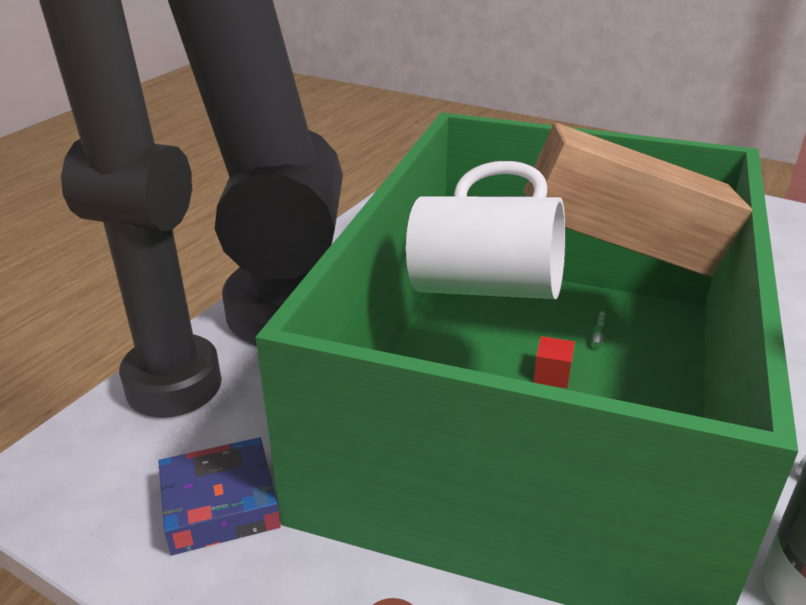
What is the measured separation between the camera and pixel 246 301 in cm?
72.9

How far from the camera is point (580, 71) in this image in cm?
289.9

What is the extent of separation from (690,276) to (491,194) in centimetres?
21.7

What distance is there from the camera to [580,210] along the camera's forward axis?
0.594 meters

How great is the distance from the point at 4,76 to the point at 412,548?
295.6 cm

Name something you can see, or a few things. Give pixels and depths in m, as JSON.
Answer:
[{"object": "box", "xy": [217, 496], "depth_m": 0.539}]

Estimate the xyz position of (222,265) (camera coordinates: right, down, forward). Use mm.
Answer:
(-506, -102, 2126)

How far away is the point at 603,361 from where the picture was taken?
70.3 cm

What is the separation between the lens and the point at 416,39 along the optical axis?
10.395 ft

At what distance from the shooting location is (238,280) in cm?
76.0

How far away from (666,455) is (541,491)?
0.260ft

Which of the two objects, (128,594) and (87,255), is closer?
(128,594)

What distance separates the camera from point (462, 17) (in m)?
3.022

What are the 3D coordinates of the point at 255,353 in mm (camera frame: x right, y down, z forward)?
(-139, 48, 719)

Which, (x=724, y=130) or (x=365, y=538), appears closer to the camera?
(x=365, y=538)

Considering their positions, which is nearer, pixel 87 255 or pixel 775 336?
pixel 775 336

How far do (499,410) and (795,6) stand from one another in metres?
2.574

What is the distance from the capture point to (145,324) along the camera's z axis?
1.996 feet
